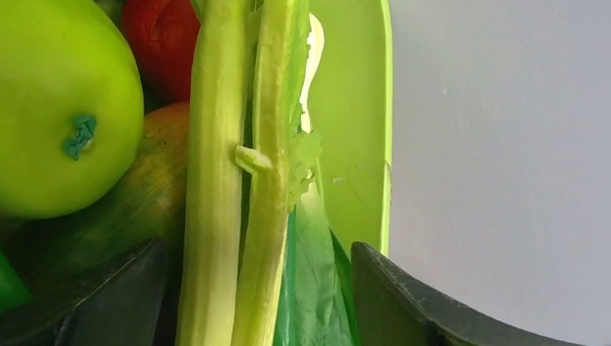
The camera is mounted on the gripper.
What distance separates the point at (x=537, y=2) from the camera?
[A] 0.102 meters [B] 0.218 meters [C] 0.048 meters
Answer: [B]
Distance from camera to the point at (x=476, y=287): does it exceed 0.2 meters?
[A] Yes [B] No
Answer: [A]
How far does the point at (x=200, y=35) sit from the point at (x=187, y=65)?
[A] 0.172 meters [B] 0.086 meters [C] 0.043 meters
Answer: [C]
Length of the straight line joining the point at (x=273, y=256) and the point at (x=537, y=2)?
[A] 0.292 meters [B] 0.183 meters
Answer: [B]
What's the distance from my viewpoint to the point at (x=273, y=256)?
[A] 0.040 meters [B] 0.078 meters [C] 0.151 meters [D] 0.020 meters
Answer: [C]
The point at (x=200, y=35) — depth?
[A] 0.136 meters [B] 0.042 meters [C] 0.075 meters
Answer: [A]
